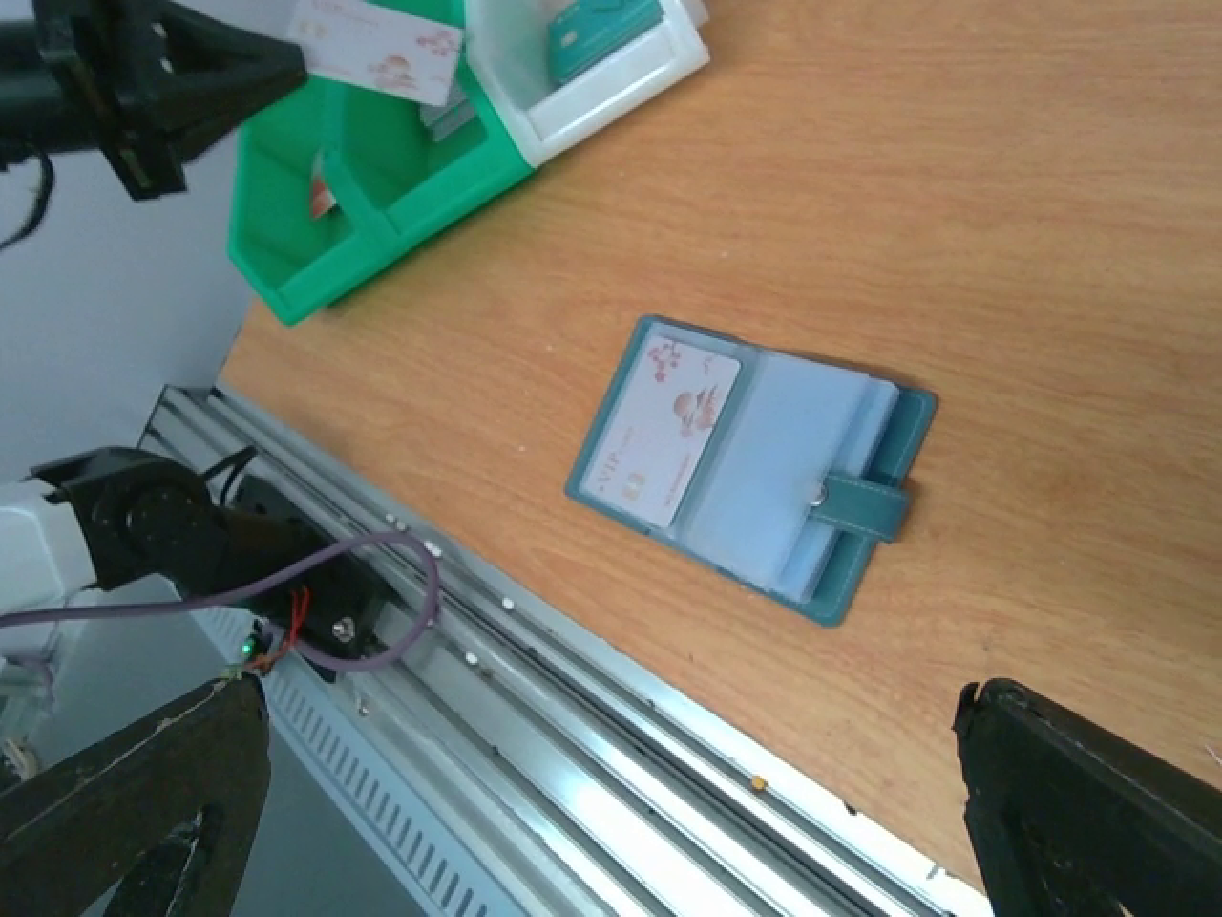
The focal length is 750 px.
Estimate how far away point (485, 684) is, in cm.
39.7
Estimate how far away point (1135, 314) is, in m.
0.269
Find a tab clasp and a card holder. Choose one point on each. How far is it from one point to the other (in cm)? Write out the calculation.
Tab clasp: pixel (860, 505), depth ≈ 28.8 cm
Card holder: pixel (783, 488), depth ≈ 30.7 cm
Gap in the image plane ≈ 2.6 cm
Depth gap = 30.7 − 28.8 = 1.9 cm
Distance = √(gap in the image plane² + depth gap²) = √(2.6² + 1.9²) = 3.2 cm
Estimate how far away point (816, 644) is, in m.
0.304
